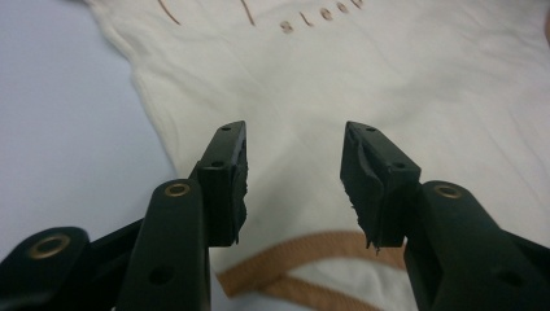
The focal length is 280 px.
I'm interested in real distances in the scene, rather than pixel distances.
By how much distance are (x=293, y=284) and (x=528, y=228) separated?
13.0 cm

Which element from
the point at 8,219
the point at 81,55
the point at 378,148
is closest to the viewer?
the point at 378,148

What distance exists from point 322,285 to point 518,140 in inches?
5.88

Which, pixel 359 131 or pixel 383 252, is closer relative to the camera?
pixel 359 131

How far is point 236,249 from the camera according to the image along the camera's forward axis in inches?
4.94

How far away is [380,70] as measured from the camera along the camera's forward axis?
175 mm

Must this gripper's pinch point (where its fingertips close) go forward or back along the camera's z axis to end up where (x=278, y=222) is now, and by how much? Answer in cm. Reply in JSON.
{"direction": "forward", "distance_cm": 2.1}

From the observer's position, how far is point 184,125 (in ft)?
0.475

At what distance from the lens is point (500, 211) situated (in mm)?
150

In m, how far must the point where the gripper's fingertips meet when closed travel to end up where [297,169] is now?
0.033

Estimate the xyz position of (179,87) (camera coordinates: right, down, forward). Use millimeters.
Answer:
(-52, -37, 152)

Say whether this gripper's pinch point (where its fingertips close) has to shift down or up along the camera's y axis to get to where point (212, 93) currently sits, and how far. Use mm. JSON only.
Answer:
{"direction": "up", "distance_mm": 36}

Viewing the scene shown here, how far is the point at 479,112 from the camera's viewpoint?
0.568ft

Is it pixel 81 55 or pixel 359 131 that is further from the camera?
pixel 81 55

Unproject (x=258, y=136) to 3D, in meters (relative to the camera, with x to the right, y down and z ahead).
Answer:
(-0.009, -0.010, 0.148)

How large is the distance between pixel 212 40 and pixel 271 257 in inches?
4.96

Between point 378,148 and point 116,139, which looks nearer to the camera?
point 378,148

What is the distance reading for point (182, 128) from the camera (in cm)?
14.4

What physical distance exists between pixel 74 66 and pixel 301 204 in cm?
14.0

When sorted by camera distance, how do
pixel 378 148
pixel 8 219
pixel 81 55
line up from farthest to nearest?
pixel 81 55
pixel 8 219
pixel 378 148

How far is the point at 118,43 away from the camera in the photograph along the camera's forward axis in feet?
0.518

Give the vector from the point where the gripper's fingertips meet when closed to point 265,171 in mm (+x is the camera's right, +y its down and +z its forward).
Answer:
(-15, 6, 29)

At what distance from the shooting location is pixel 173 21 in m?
0.169

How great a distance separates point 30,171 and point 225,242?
0.108m

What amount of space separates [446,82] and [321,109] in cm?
8.9

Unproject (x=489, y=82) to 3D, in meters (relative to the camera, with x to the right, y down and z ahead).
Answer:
(0.141, -0.048, 0.183)

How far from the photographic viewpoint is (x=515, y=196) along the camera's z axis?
155 millimetres
